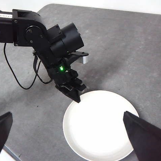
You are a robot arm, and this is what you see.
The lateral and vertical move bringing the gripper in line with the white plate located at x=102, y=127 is 3.8 inches to the right and 8.2 inches down.
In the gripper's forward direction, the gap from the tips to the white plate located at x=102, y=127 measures 9.6 inches.
